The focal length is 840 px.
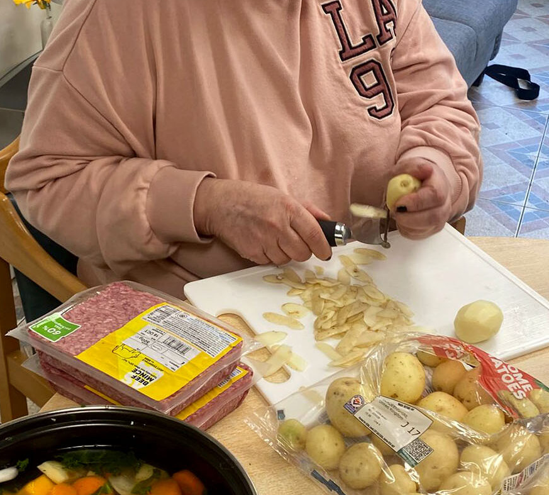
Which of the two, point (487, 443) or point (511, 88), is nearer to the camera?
point (487, 443)

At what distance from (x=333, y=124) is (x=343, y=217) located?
0.17 metres

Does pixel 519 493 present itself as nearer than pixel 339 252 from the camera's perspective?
Yes

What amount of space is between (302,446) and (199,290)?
331 mm

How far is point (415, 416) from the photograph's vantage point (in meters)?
0.79

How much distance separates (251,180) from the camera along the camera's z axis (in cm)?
125

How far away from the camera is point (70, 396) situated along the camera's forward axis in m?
0.90

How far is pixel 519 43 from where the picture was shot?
14.8ft

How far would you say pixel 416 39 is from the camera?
141 centimetres

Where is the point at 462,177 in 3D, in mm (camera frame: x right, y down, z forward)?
(299, -111, 1335)

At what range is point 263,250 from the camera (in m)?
1.13

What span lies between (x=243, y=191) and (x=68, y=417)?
19.5 inches

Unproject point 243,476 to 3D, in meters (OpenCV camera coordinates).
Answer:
(-0.02, 0.17, 0.63)

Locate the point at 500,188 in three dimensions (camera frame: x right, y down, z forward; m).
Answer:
(0.86, -0.23, 3.20)

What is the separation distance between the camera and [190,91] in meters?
1.18

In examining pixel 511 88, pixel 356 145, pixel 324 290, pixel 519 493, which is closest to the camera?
pixel 519 493

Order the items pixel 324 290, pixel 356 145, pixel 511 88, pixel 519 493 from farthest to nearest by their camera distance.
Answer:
pixel 511 88 > pixel 356 145 > pixel 324 290 > pixel 519 493

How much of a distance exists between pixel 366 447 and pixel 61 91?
0.65 metres

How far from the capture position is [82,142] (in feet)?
3.79

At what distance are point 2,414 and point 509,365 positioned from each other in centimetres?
94

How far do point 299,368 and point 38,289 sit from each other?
1.85 feet

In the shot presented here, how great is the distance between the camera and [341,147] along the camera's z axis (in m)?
1.32
